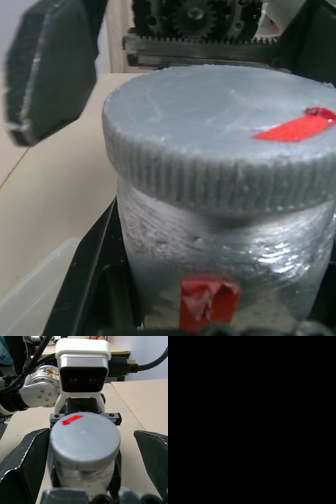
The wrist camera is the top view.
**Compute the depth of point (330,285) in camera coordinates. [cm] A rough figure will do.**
6 centimeters.

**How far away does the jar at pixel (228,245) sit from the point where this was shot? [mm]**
Roughly 51 millimeters from the viewpoint.

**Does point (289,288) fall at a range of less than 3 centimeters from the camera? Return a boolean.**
False

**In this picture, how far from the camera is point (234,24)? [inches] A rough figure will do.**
Its depth is about 4 inches.

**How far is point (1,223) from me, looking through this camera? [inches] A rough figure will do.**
The depth is 11 inches.

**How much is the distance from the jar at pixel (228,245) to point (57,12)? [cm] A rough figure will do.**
Around 6 centimeters, point to point.

